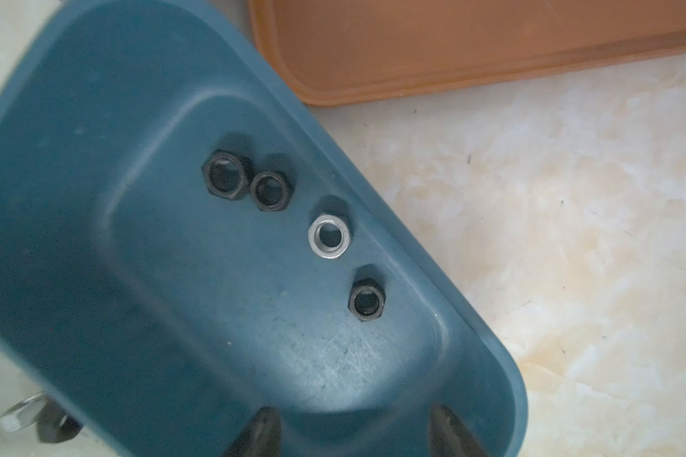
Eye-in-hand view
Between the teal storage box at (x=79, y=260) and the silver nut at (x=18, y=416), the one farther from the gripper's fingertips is the silver nut.
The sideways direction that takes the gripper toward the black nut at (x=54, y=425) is left.
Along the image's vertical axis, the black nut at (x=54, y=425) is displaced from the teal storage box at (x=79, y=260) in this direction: down.
